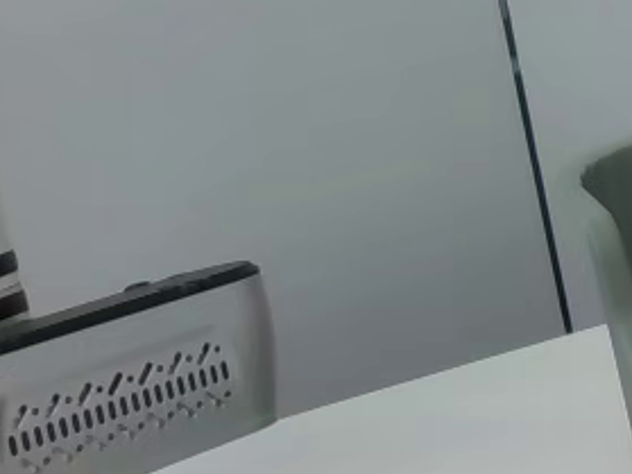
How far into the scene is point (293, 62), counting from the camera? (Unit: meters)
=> 0.834
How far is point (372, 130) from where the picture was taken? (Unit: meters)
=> 0.851
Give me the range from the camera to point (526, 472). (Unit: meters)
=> 0.672
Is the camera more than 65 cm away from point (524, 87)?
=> Yes
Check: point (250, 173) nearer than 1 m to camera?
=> Yes
